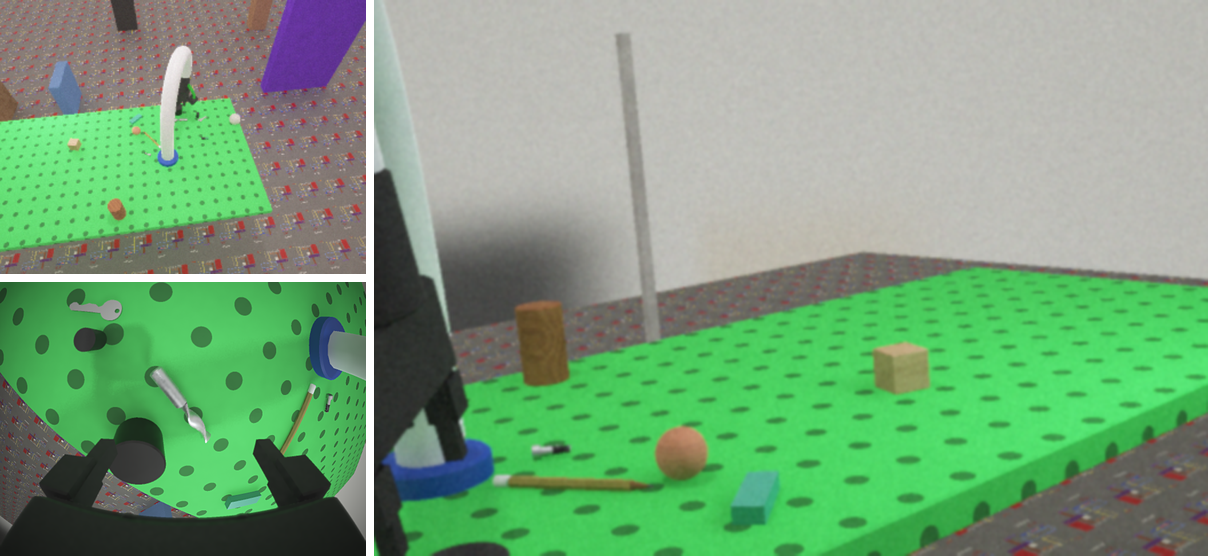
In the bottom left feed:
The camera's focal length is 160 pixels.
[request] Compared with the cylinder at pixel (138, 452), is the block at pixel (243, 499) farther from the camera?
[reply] Yep.
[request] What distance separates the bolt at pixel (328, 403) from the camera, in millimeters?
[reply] 182
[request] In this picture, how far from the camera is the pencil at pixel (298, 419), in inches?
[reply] 7.2
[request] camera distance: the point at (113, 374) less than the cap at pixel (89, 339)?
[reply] Nope.
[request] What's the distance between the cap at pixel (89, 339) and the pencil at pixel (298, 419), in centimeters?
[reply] 25.0
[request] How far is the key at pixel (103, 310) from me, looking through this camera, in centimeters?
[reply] 9.8
